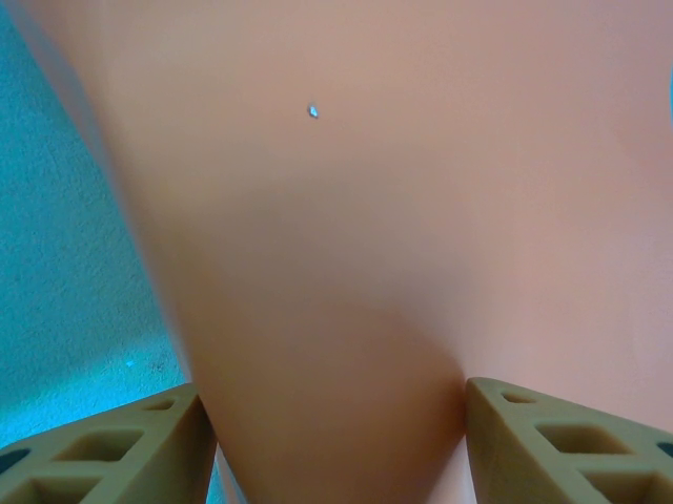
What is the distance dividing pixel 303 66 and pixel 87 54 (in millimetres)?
39

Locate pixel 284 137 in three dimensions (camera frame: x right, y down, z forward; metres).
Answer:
(-0.009, -0.022, 0.081)

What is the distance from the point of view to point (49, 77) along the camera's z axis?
0.103m

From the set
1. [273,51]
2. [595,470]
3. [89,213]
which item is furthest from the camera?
[89,213]

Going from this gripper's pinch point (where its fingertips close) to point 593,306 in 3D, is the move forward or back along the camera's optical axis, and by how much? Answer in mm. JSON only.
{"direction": "forward", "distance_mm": 19}

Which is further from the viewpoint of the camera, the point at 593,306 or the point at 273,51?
the point at 593,306

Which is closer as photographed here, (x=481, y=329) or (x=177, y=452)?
(x=177, y=452)

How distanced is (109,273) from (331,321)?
68 mm

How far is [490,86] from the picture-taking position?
94mm

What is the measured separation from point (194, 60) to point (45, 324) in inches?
3.14

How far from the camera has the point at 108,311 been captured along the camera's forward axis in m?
0.113

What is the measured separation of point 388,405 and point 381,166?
0.173ft

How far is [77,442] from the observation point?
69 mm

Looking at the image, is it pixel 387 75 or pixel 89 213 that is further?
pixel 89 213

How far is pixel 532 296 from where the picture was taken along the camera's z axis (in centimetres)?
10.4

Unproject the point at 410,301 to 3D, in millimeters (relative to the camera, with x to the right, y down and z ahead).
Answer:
(18, 12, 92)

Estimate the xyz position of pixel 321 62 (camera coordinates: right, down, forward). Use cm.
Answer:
(-0.2, -3.8, 8.2)

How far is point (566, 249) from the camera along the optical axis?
4.20 inches

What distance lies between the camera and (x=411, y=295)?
0.092m

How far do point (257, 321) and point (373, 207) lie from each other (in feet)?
0.111

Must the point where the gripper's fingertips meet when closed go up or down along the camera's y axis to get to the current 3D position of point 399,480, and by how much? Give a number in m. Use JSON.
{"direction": "down", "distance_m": 0.018}

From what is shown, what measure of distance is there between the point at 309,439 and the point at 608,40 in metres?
0.119

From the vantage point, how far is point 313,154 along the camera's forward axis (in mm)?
83

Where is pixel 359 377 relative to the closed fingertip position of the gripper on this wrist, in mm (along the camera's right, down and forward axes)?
(5, -7, -5)

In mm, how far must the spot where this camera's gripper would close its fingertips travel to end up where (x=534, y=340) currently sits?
55

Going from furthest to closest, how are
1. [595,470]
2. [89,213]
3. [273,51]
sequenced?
[89,213], [273,51], [595,470]

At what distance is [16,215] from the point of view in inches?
4.01
